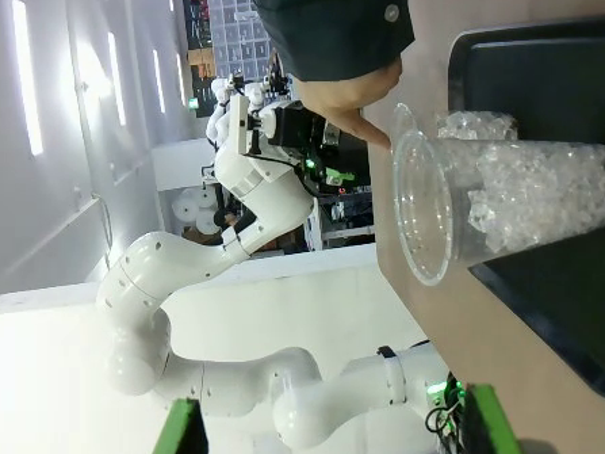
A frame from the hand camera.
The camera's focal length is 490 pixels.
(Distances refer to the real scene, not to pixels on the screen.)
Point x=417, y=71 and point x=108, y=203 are 4.25m apart.
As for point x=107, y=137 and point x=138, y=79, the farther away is point x=138, y=79.
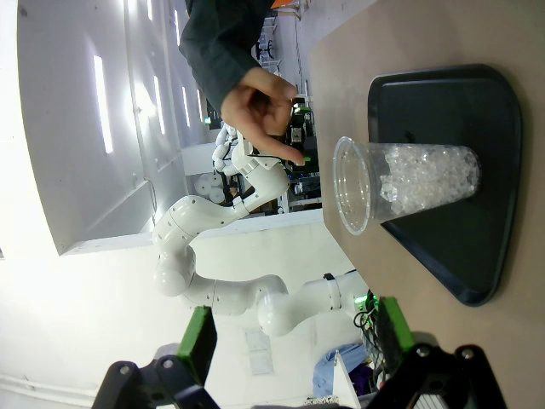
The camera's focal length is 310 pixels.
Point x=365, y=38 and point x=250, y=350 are 2.35m apart.
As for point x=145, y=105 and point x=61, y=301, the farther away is point x=145, y=105.
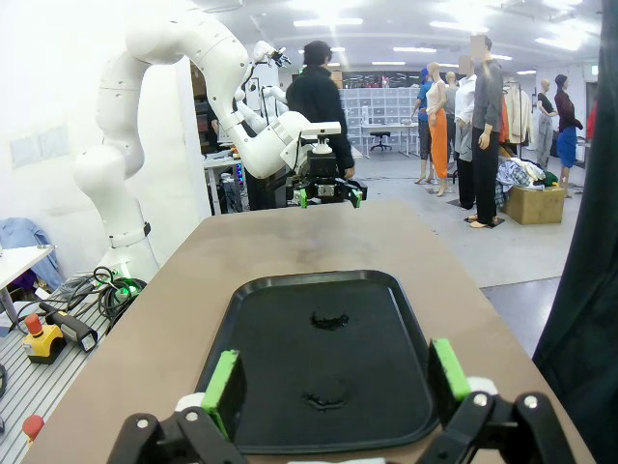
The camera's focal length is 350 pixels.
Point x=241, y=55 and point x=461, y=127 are 3.24m apart.
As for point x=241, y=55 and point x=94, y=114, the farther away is point x=94, y=114.
